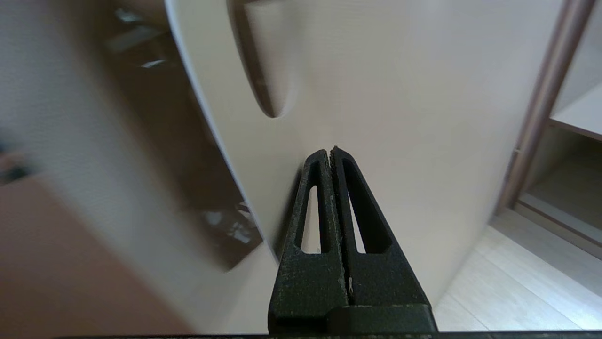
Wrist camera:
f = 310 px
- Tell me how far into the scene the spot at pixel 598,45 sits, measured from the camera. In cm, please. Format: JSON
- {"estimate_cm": 75.4}
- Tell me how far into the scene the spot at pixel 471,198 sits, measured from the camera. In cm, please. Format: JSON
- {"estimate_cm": 71.2}
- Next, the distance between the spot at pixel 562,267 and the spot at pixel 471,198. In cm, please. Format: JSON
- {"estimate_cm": 48.0}
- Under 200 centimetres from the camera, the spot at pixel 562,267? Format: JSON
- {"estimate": true}
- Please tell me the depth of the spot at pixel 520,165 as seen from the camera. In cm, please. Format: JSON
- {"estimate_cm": 91.0}
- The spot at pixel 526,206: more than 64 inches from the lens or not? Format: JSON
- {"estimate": false}
